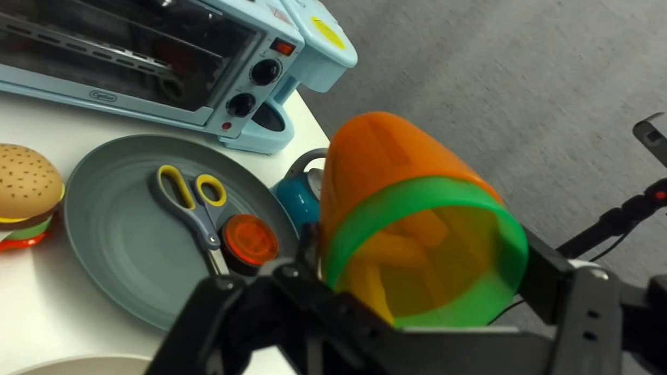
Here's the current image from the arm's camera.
1. Estimate depth: pixel (181, 205).
A. 22 cm
B. 42 cm
B.
2. distance from pixel (611, 35) to the green cup at pixel (424, 200)?
A. 174 cm
B. 92 cm
C. 26 cm
D. 49 cm
B.
3. Tell which is farther away: pixel (612, 157) or the green cup at pixel (424, 200).
A. pixel (612, 157)
B. the green cup at pixel (424, 200)
A.
